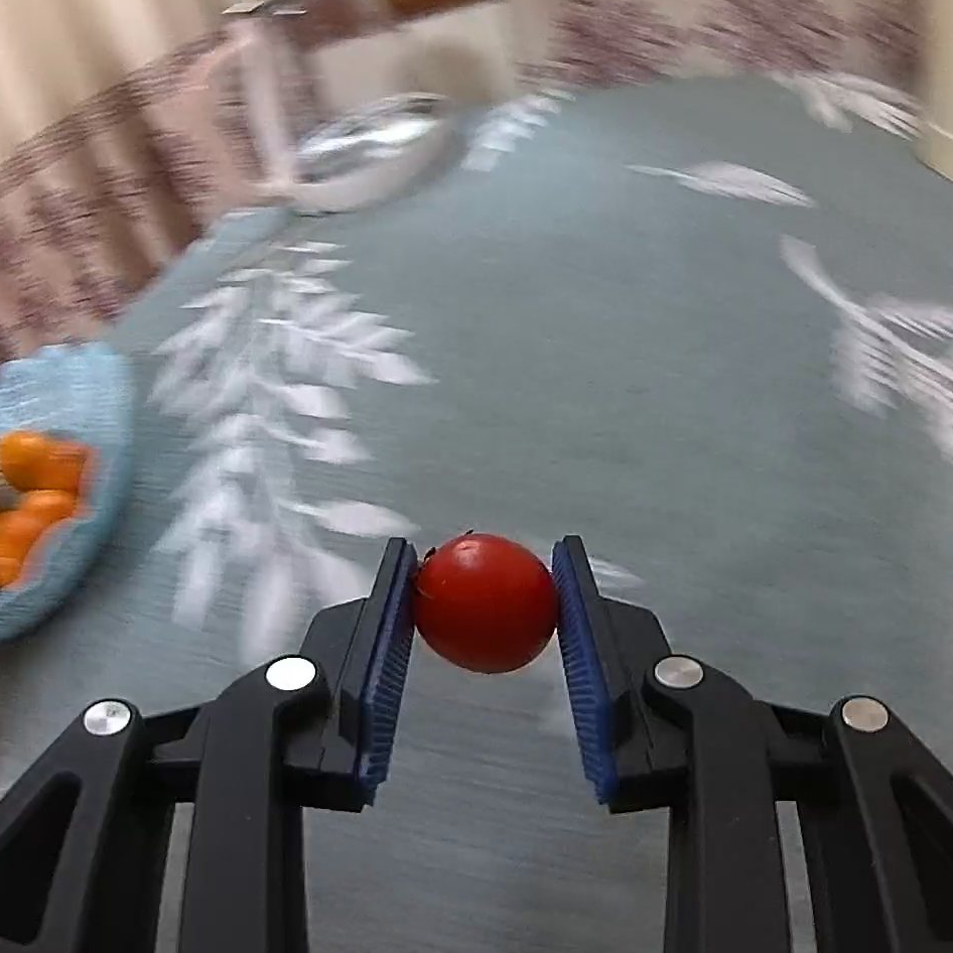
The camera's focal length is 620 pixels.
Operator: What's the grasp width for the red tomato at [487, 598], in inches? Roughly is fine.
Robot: 1 in
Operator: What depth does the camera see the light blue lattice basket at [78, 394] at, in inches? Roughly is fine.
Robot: 13 in
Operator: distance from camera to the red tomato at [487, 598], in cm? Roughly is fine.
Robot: 11 cm
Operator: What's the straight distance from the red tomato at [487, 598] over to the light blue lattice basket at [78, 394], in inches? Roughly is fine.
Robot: 13 in
